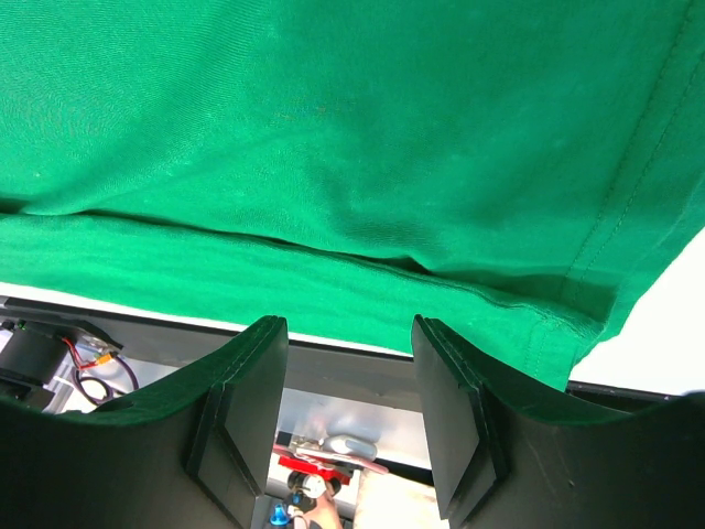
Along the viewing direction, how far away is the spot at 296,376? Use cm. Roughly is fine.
Estimated at 43 cm.
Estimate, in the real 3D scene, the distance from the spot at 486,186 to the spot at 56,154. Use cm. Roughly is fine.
The distance is about 18 cm.
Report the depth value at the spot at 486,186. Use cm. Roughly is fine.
That's 14 cm.
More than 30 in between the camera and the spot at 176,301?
Nope.
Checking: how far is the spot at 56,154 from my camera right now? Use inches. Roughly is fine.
Roughly 8 in from the viewpoint.
